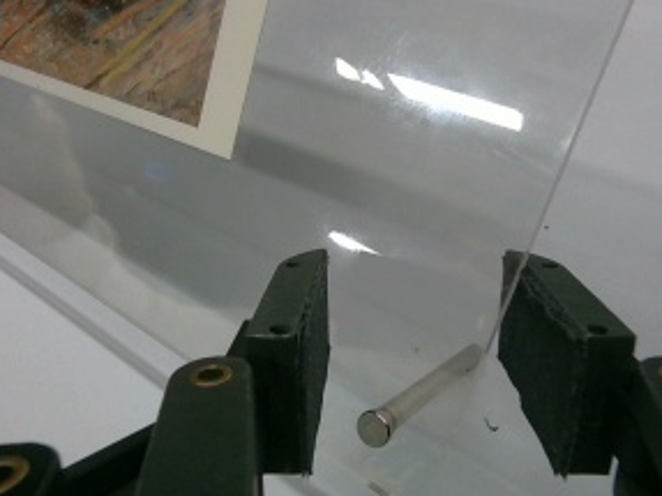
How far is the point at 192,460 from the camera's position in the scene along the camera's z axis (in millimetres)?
57

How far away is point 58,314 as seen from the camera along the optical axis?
0.202 metres

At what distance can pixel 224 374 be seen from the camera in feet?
0.241

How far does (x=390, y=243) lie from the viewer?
0.638 ft

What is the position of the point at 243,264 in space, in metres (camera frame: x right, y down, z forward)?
(-0.035, 0.007, 0.207)

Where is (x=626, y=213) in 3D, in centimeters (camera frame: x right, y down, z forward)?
(11.1, -1.3, 18.0)

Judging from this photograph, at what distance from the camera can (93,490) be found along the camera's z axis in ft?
0.209

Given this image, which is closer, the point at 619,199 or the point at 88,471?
the point at 88,471

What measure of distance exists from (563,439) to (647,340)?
101 mm

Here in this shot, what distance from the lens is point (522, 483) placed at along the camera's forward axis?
13.4 centimetres

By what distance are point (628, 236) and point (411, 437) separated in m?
0.109

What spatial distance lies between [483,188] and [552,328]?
128 millimetres

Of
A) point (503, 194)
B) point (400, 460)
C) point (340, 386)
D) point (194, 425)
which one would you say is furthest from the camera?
point (503, 194)

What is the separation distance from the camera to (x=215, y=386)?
7.0cm

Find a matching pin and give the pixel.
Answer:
(418,397)

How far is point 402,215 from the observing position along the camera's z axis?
20.0cm

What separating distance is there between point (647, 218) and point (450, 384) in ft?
0.323

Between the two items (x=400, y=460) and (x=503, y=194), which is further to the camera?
(x=503, y=194)
